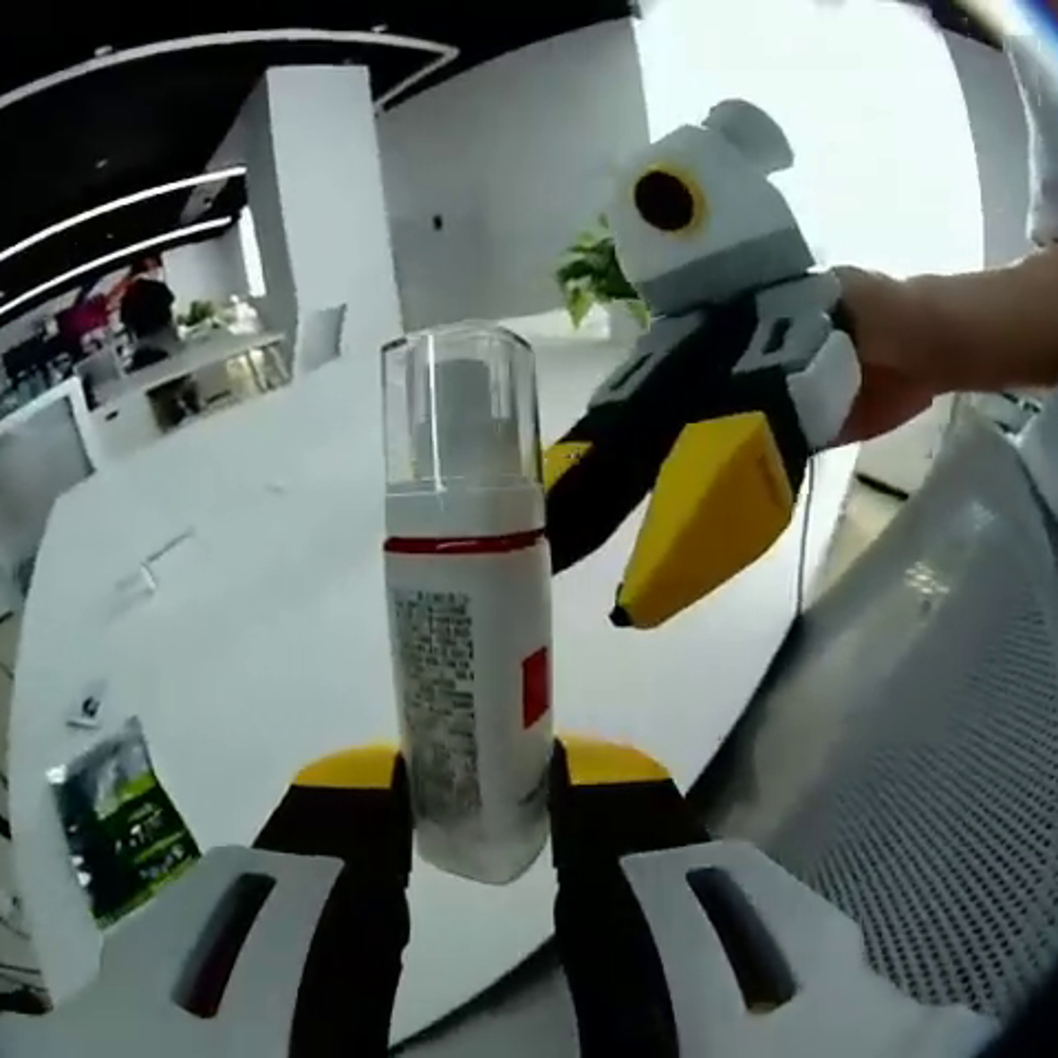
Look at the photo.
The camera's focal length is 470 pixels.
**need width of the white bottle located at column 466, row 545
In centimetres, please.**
Side to side, the width of the white bottle located at column 466, row 545 is about 2.9 cm.

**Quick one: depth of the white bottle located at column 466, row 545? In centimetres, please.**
The white bottle located at column 466, row 545 has a depth from the camera of 7.7 cm.

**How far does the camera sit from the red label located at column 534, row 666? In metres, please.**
From the viewpoint of this photo, the red label located at column 534, row 666 is 0.083 m away.

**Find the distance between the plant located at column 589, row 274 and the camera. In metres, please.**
The z-distance from the camera to the plant located at column 589, row 274 is 0.979 m.

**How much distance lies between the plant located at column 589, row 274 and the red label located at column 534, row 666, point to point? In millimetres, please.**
A straight line from the plant located at column 589, row 274 to the red label located at column 534, row 666 would be 1124 mm long.

